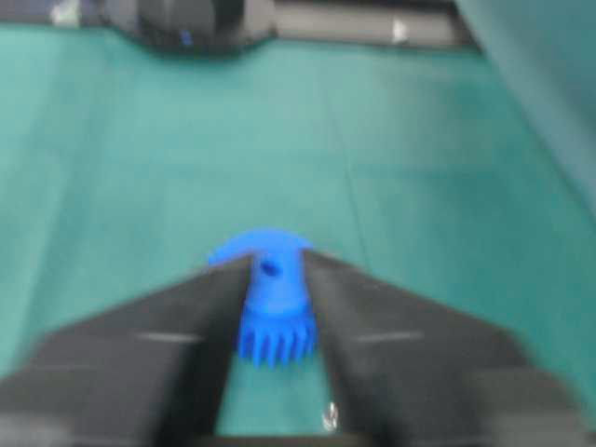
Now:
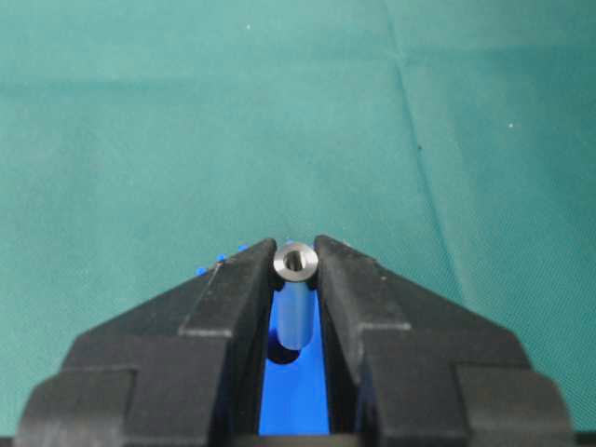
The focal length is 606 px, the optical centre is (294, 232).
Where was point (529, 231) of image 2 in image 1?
[417, 246]
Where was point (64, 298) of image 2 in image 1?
[173, 252]
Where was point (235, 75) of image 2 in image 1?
[269, 166]
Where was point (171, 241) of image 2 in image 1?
[230, 233]
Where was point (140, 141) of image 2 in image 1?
[216, 190]
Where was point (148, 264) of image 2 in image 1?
[217, 242]
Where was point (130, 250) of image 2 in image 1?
[208, 235]
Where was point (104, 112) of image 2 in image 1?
[198, 176]
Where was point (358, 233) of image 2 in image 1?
[328, 239]
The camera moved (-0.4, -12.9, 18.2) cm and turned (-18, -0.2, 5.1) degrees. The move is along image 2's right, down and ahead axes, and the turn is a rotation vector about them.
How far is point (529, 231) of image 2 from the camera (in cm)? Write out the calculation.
Match in image 1: (417, 246)
Lens distortion: small
Without the rotation = (417, 246) rotated by (18, 0.2, -5.1) degrees = (417, 39)
Parallax in y = 39 - 231 = -192 px
Pixels from centre = 39 - 232 = -193 px
Depth = (focal length * move down - pixels from centre * move ahead) / parallax = (606 * (-12.9) - (-193) * 18.2) / (-192) = (-7817.4 - (-3512.6)) / (-192) = -4304.8 / (-192) = 22.4 cm
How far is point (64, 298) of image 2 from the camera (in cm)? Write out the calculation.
Match in image 1: (173, 252)
Lens distortion: small
Without the rotation = (173, 252) rotated by (18, 0.2, -5.1) degrees = (164, 69)
Parallax in y = 69 - 298 = -229 px
Pixels from centre = 69 - 232 = -163 px
Depth = (focal length * move down - pixels from centre * move ahead) / parallax = (606 * (-12.9) - (-163) * 18.2) / (-229) = (-7817.4 - (-2966.6)) / (-229) = -4850.8 / (-229) = 21.2 cm
